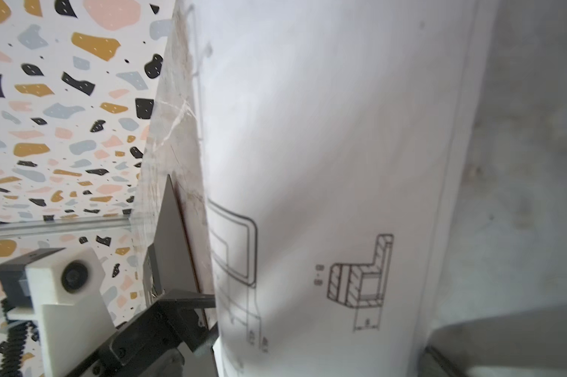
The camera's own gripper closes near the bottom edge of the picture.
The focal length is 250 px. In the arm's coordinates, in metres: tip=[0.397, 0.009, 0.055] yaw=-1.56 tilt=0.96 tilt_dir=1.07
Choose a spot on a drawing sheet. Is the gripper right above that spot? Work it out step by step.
Drawing sheet: pixel (285, 64)
Where the gripper would land: (362, 329)
Error right in the picture ~ 0.021 m, after correcting for the viewing angle (in raw pixels, the point is left of the landing spot)
Error up in the picture ~ 0.087 m
Picture right, in the arm's axes = (cos(yaw), sin(yaw)) = (cos(-1.56), sin(-1.56)) = (0.011, -1.000)
Picture up, in the arm's axes = (-sin(yaw), cos(yaw)) = (1.000, 0.011)
Move = error right * picture right + error up * picture up = 0.021 * (0.011, -1.000) + 0.087 * (1.000, 0.011) = (0.087, -0.020) m
Goal = tip + move = (0.397, 0.009) + (0.087, -0.020) = (0.484, -0.011) m
Length of the move = sqrt(0.087**2 + (-0.020)**2) = 0.089 m
Lined up (within 0.02 m)? 0.089 >= 0.02, so no
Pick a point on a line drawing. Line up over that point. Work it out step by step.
Line drawing: pixel (357, 280)
Where the gripper would land: (362, 329)
Error right in the picture ~ 0.016 m
Error up in the picture ~ 0.031 m
Picture right, in the arm's axes = (cos(yaw), sin(yaw)) = (cos(-1.56), sin(-1.56)) = (0.011, -1.000)
Picture up, in the arm's axes = (-sin(yaw), cos(yaw)) = (1.000, 0.011)
Move = error right * picture right + error up * picture up = 0.016 * (0.011, -1.000) + 0.031 * (1.000, 0.011) = (0.031, -0.016) m
Goal = tip + move = (0.397, 0.009) + (0.031, -0.016) = (0.428, -0.007) m
Length of the move = sqrt(0.031**2 + (-0.016)**2) = 0.035 m
Already lined up (within 0.02 m)? 0.035 >= 0.02, so no
